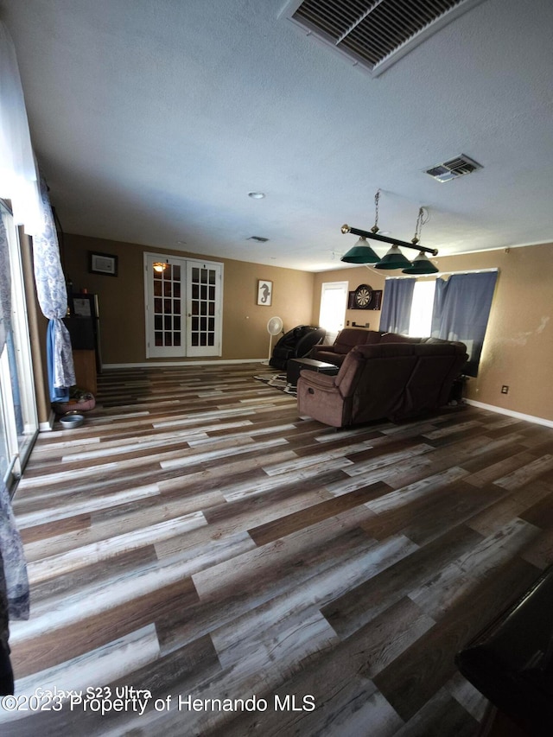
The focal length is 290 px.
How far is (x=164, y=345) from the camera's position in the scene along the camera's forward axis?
20.7 feet

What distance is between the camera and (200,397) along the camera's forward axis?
14.1ft

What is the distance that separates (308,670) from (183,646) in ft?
1.63

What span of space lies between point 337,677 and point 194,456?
5.94 feet

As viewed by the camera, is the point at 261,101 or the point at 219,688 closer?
the point at 219,688

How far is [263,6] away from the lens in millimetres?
1143

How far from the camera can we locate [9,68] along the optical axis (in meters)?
1.25

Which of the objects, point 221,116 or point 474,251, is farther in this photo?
point 474,251

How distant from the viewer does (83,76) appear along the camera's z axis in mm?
1539

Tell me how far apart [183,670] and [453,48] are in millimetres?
2760

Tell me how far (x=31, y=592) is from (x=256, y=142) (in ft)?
9.66

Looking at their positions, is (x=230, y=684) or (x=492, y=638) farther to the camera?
(x=230, y=684)

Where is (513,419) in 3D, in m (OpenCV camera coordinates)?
(3.46, 0.74, 4.21)

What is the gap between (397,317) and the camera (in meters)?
5.79

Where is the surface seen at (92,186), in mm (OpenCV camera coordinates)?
(-1903, -1889, 2988)

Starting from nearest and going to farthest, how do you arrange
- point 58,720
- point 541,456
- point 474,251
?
1. point 58,720
2. point 541,456
3. point 474,251

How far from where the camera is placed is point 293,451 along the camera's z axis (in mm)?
2781

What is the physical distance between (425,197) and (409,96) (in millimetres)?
1488

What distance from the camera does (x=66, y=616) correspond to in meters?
1.25

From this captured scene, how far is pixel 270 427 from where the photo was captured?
10.9 ft

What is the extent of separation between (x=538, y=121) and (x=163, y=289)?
5906 millimetres

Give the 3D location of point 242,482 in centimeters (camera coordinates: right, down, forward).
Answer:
(-26, 88, 222)

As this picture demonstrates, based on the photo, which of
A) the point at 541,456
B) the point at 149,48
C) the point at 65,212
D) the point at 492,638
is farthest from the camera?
the point at 65,212
